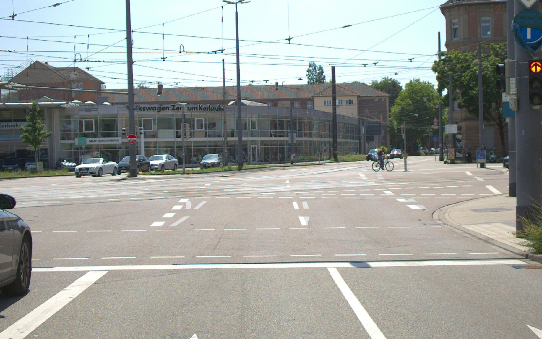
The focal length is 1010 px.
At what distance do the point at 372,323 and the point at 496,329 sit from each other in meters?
1.14

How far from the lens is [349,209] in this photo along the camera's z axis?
27.6m

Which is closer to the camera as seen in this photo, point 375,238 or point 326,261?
point 326,261

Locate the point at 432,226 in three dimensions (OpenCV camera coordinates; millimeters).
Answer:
(3545, 1237, 22255)

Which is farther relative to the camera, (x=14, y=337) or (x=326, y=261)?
(x=326, y=261)

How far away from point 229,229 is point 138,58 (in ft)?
148

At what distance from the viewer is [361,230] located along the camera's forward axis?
20.7 meters

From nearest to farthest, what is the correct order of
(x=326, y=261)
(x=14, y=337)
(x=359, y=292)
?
(x=14, y=337) → (x=359, y=292) → (x=326, y=261)

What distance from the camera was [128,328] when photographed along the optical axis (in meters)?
9.22

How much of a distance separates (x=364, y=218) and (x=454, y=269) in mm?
10875

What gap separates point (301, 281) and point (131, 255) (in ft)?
12.8

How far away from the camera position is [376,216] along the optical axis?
25.4m

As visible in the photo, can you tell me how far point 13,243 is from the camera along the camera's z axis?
990 cm

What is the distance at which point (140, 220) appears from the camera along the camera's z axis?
24243 mm

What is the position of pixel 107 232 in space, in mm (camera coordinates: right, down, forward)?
(-3279, 1266, 20358)

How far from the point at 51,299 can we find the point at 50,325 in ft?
6.18

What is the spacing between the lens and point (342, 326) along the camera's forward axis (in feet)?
30.1

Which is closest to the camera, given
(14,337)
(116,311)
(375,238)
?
(14,337)

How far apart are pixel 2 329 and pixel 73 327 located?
2.00 ft

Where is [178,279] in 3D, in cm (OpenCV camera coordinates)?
(-115, 136, 1267)

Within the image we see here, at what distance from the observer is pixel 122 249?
1666 centimetres

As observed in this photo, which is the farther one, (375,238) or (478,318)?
(375,238)

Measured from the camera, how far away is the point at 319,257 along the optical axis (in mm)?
15318
